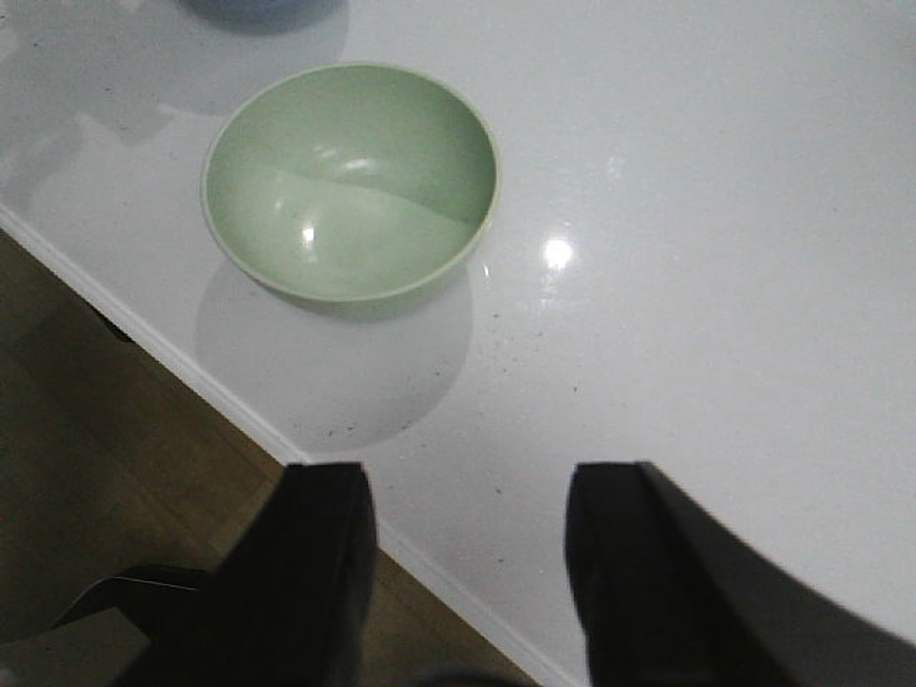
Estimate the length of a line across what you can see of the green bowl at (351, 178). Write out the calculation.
Physical span ≈ 12.7 cm
Opposite edges: (203, 183), (495, 183)
Apparent span = 495 - 203 = 292 px
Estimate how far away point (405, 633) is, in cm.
98.5
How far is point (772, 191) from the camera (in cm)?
39.0
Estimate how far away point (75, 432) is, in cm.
119.0
